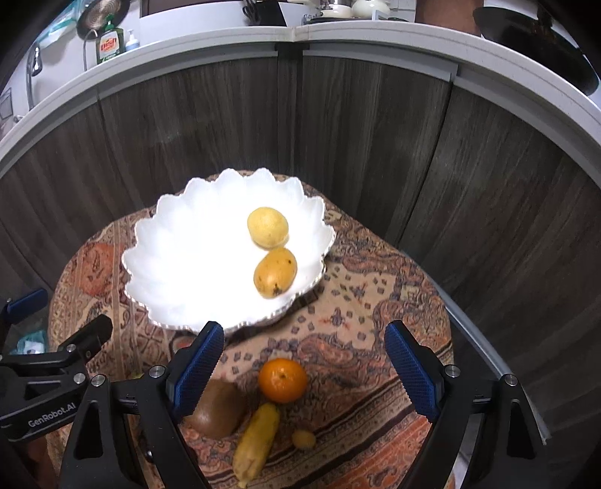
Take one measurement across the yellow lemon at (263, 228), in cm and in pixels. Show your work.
Real size ≈ 5.5 cm
Endpoints: (249, 233), (287, 222)
Apparent size = √((287 − 249)² + (233 − 222)²) = 40 px
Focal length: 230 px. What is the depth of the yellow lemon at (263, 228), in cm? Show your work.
Distance = focal length × real size ÷ apparent size = 230 × 5.5 ÷ 40 = 31.6 cm
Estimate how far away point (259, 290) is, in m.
0.268
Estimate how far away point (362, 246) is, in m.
0.349
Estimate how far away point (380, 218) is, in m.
0.422
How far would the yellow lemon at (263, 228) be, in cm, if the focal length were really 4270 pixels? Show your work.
Distance = focal length × real size ÷ apparent size = 4270 × 5.5 ÷ 40 = 587.1 cm
